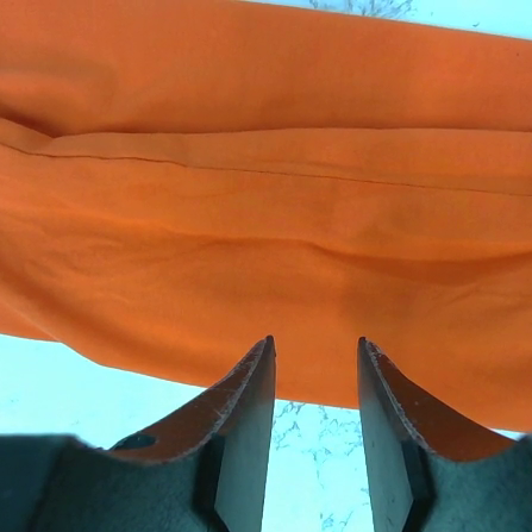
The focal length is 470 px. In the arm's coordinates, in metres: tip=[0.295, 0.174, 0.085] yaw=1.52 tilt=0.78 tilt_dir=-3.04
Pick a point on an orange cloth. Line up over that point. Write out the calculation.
Orange cloth: pixel (185, 179)
Going straight down, the gripper lands at: (336, 319)
Gap right in the picture ≈ -0.059 m
Gap up in the picture ≈ 0.060 m
Picture right, in the arm's axes = (cos(yaw), sin(yaw)) = (cos(1.52), sin(1.52)) = (0.051, 0.999)
Picture up, in the arm's axes = (-sin(yaw), cos(yaw)) = (-0.999, 0.051)
Move = gap right · picture right + gap up · picture up = -0.059 · (0.051, 0.999) + 0.060 · (-0.999, 0.051) = (-0.063, -0.056) m
Target = tip + move = (0.295, 0.174) + (-0.063, -0.056) = (0.232, 0.118) m
Length of the move = √((-0.063)² + (-0.056)²) = 0.084 m
Lined up before moving (within 0.02 m)? 0.084 ≥ 0.02, so no
